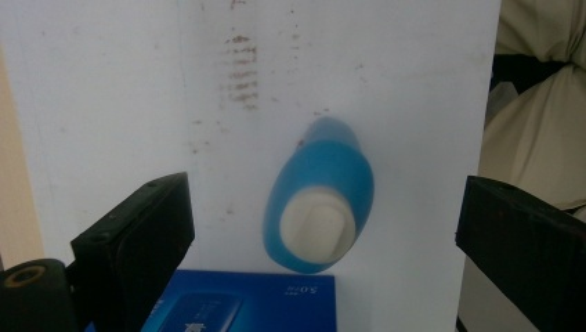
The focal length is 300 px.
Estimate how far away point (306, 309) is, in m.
0.28
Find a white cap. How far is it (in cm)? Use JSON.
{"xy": [318, 226], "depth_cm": 13.9}
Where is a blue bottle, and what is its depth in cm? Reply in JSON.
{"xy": [319, 199], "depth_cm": 13.6}
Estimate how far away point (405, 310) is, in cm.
34.5
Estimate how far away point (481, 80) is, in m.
0.30
